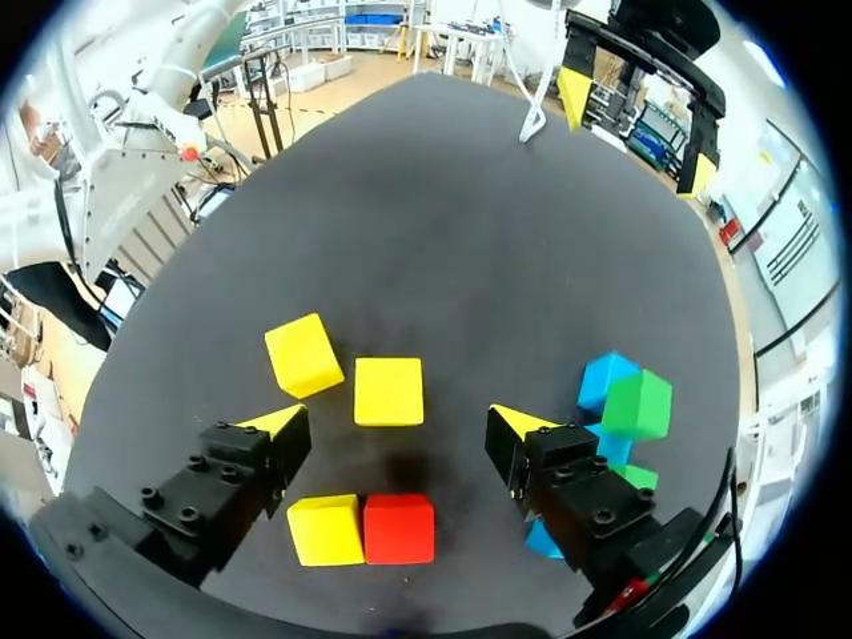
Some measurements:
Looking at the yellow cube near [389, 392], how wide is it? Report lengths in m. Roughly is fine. Roughly 0.03 m.
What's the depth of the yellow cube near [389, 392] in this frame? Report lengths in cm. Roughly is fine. Roughly 12 cm.
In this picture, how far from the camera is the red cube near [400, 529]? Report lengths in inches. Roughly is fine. 4 in from the camera.
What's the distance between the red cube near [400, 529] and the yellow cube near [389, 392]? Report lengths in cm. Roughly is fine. Looks like 6 cm.
